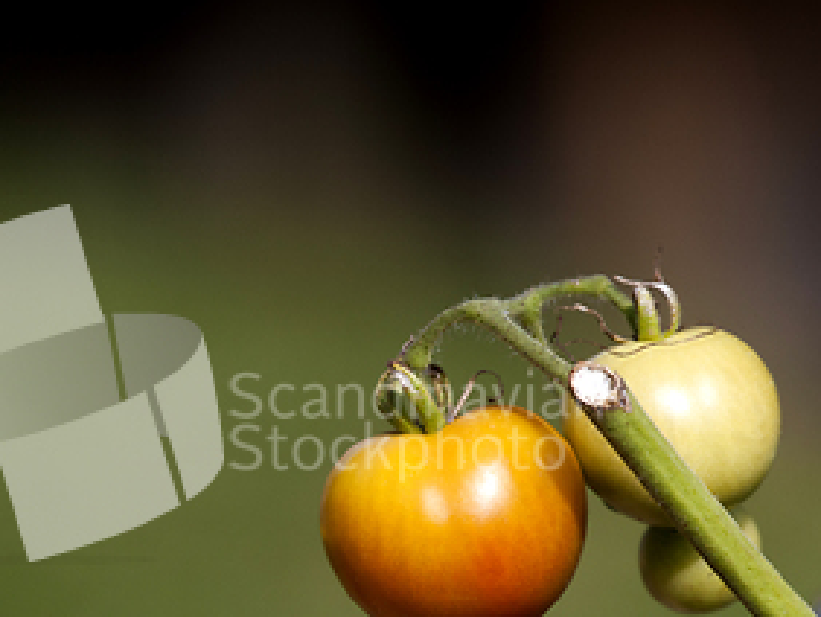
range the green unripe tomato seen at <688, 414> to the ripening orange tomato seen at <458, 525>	2.2 in
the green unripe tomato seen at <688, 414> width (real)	1.8 in
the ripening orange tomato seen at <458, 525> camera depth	16.0 in
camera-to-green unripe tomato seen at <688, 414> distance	15.5 in
